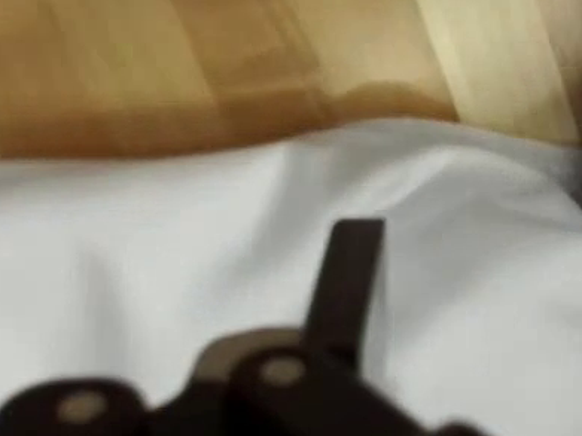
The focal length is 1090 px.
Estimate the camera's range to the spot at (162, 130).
I'd say 10.7 inches.
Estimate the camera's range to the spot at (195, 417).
I'd say 4.8 inches.
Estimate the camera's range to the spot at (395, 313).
I'd say 10.0 inches.
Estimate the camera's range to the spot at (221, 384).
I'd say 5.0 inches.
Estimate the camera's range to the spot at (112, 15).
I'd say 10.2 inches.
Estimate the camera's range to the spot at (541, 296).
I'd say 9.8 inches.
